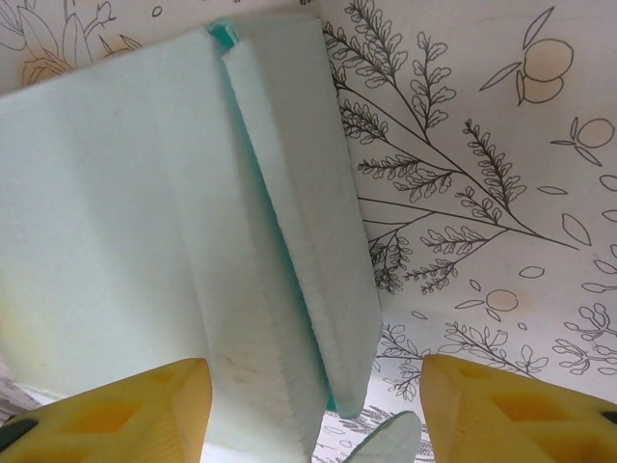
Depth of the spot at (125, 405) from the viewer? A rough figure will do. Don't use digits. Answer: three inches
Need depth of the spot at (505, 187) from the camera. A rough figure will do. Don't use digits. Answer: four inches
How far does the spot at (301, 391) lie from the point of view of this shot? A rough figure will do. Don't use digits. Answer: four inches
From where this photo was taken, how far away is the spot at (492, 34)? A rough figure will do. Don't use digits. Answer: three inches
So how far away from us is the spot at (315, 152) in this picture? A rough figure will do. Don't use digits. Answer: three inches
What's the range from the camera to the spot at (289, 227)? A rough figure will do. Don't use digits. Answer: three inches
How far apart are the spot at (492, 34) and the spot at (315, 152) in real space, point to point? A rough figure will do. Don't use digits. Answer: two inches
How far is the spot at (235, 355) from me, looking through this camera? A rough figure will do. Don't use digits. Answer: four inches
